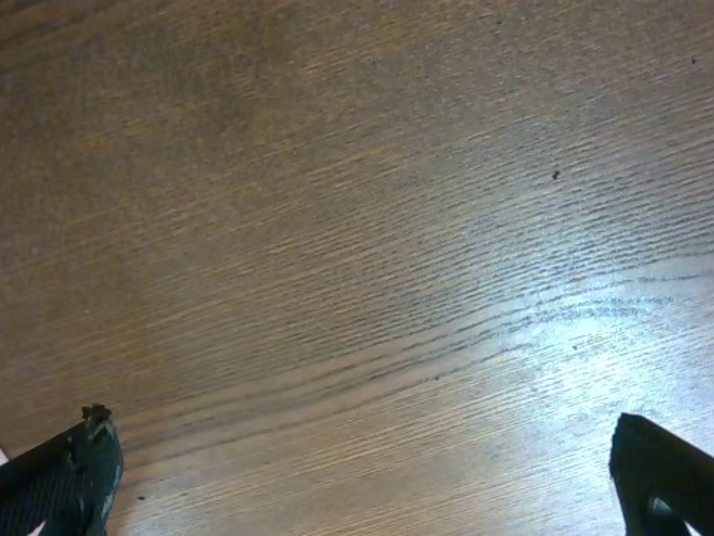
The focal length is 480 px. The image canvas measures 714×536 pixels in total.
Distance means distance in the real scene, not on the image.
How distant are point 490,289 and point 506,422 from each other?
0.070 m

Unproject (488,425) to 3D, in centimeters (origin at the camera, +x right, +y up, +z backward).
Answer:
(6.2, -7.4, -22.7)

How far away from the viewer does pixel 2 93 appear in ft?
0.521

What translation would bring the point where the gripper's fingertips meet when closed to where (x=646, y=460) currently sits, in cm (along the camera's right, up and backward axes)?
(5.1, 0.1, 1.1)

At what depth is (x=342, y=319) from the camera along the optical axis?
0.657ft

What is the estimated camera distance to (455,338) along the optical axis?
0.208m

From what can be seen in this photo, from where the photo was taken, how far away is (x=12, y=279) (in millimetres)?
182

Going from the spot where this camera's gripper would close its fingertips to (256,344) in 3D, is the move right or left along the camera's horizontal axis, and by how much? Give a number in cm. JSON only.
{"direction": "left", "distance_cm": 4.1}

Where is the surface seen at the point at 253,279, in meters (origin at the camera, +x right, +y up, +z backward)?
(-0.041, -0.004, -0.191)

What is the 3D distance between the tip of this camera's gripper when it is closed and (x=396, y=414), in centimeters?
13.1

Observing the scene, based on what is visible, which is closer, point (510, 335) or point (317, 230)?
point (317, 230)

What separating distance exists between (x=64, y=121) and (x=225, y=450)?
0.150 m

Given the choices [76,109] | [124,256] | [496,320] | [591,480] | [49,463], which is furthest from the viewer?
[591,480]

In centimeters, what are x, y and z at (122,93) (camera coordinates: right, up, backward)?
(-8.0, 5.9, -16.2)

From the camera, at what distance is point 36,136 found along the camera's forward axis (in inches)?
6.48

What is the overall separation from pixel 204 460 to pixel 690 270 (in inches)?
9.10

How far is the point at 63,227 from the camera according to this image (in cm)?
17.7

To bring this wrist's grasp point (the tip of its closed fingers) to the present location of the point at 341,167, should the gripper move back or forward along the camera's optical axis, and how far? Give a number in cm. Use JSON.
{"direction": "forward", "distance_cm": 8.3}

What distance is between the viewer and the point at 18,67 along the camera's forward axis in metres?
0.156

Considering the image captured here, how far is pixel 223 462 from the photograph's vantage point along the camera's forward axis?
0.728 feet

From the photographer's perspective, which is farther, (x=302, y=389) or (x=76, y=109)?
(x=302, y=389)

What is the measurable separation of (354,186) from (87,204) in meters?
0.098

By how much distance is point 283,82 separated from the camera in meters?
0.165

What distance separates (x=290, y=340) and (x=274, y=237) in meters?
0.045

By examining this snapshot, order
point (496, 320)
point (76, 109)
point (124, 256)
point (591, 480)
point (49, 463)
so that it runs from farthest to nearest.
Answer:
point (591, 480)
point (496, 320)
point (124, 256)
point (76, 109)
point (49, 463)

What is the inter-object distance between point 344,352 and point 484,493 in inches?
4.37
